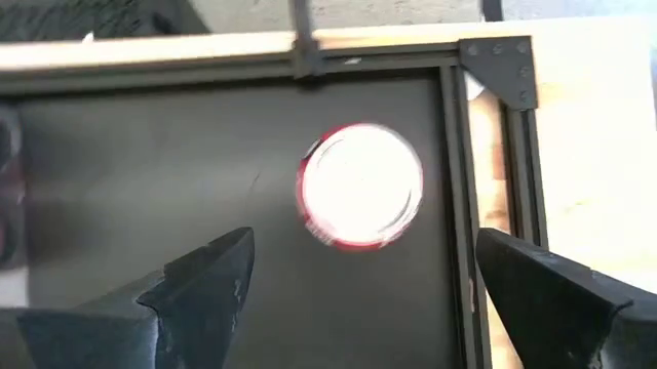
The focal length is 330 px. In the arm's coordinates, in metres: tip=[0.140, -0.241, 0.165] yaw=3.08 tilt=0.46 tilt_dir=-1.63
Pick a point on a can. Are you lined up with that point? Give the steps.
Can: pixel (360, 187)
Spot straight below the gripper: (356, 235)
Offset right in the picture ≈ 0.003 m
Offset up in the picture ≈ 0.022 m
Picture right, in the arm's axes = (cos(yaw), sin(yaw)) = (cos(3.08), sin(3.08)) = (-0.998, 0.062)
Picture up, in the arm's axes = (-sin(yaw), cos(yaw)) = (-0.062, -0.998)
Move = offset right * picture right + offset up * picture up = 0.003 * (-0.998, 0.062) + 0.022 * (-0.062, -0.998) = (-0.004, -0.022) m
Target = tip + move = (0.140, -0.241) + (-0.004, -0.022) = (0.136, -0.263) m
Distance to move = sqrt((-0.004)^2 + (-0.022)^2) = 0.022 m
Lined up (within 0.02 m)? 0.022 >= 0.02, so no
